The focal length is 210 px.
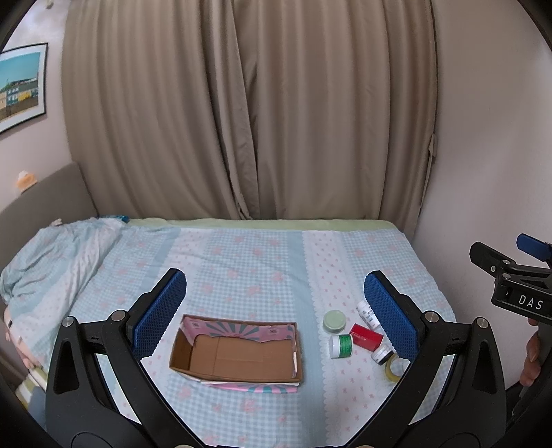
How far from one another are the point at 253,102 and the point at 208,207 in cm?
58.0

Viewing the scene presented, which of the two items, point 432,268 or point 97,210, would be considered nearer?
point 432,268

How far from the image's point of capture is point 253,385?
1.182 feet

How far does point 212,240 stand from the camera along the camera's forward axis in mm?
927

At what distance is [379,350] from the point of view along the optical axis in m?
0.435

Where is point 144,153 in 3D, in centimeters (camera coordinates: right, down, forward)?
(-68.0, -30.3, 91.8)

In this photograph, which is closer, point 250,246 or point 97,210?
point 250,246

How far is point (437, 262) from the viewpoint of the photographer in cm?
78.9

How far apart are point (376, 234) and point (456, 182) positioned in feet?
1.534

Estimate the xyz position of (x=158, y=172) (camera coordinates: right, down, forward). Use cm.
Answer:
(-62.0, -20.5, 98.8)

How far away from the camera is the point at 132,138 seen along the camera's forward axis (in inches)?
34.66

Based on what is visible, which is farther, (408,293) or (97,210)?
(97,210)

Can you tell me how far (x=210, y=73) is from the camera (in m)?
0.744

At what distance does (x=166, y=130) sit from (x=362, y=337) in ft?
3.704

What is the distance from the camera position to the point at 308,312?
0.618 meters

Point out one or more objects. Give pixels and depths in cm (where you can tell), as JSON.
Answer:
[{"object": "red box", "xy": [365, 337], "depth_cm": 47.6}, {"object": "rumpled quilt", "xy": [51, 262]}, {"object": "tape roll", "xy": [393, 369], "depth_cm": 40.1}, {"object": "blue checked floral sheet", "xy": [248, 268], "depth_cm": 78.4}, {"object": "white bottle", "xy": [367, 314], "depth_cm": 56.7}, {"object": "green-labelled jar", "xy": [341, 345], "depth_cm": 45.4}]

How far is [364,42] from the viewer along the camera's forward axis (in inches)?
25.14

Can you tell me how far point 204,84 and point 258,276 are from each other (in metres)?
0.815
